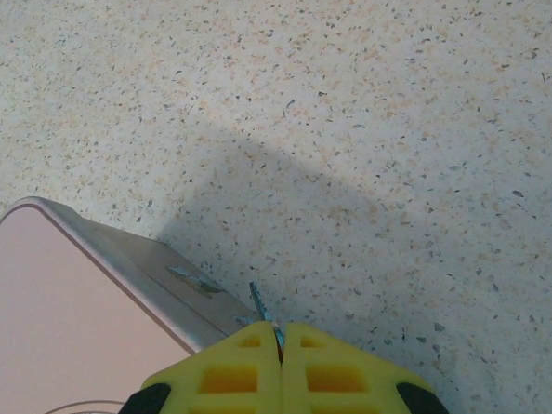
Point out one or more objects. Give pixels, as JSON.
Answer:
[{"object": "key", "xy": [259, 305]}]

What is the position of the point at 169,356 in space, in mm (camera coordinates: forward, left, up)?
(107, 31, -44)

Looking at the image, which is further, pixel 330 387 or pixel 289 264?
pixel 289 264

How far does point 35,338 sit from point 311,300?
0.113 metres

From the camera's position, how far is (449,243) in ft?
0.540

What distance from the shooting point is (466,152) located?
0.173m

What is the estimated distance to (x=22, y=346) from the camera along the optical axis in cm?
12.2

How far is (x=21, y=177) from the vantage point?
26.1 cm

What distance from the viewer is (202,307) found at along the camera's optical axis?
0.450 feet

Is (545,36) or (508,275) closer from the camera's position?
(508,275)

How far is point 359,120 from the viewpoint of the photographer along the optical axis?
194 mm

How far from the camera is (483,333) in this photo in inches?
5.95

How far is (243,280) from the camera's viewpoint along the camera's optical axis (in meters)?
0.190

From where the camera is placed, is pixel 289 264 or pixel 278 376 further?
pixel 289 264

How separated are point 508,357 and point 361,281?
66 millimetres

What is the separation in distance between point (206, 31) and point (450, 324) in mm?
227

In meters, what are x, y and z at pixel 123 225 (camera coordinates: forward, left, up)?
(0.222, 0.094, -0.011)

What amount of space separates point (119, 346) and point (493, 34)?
219mm
